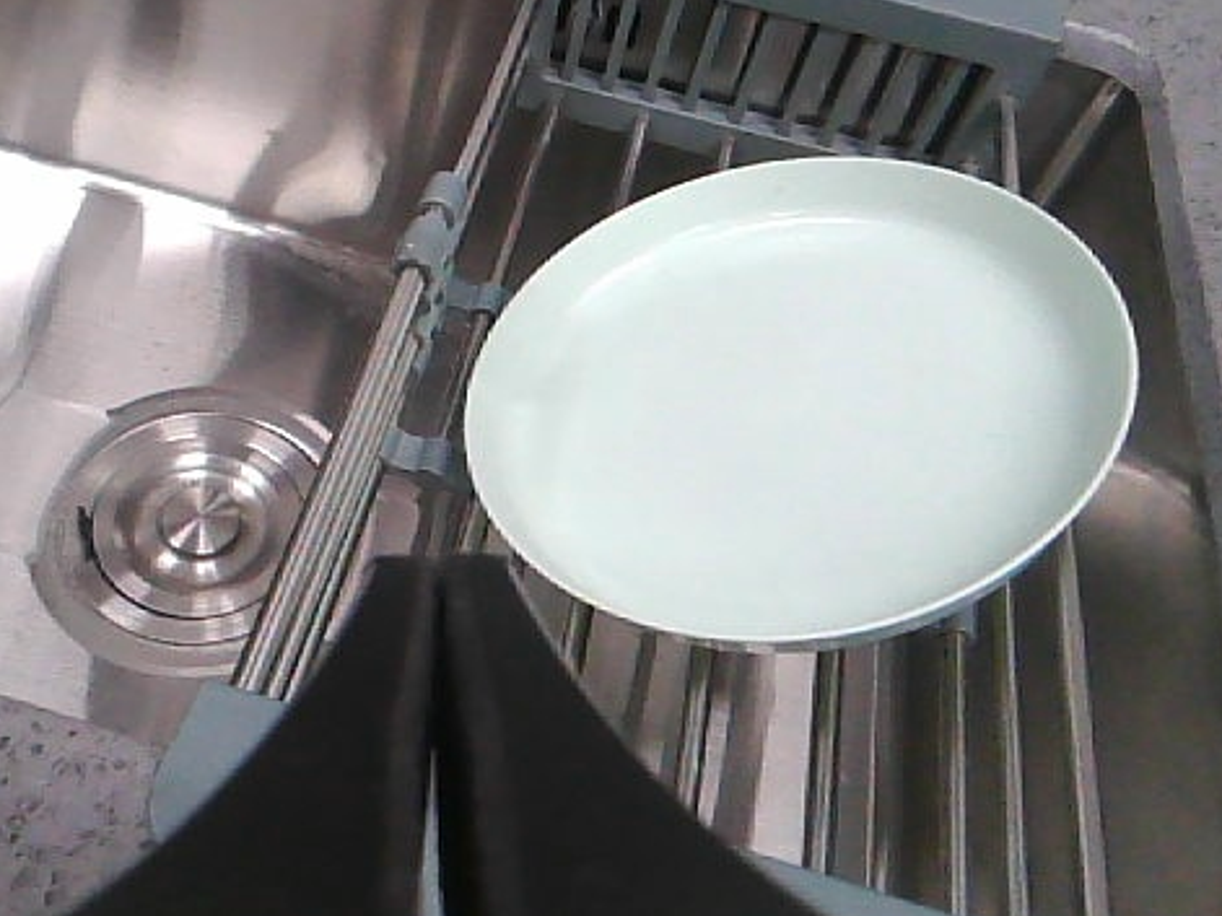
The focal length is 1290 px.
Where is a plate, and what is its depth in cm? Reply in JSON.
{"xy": [800, 400], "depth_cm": 38.8}
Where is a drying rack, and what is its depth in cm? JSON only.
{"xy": [714, 32], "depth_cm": 49.3}
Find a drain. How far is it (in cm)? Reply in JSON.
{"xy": [172, 512], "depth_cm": 53.7}
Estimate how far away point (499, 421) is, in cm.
39.9
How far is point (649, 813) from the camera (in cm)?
7.7
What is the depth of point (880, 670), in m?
0.405
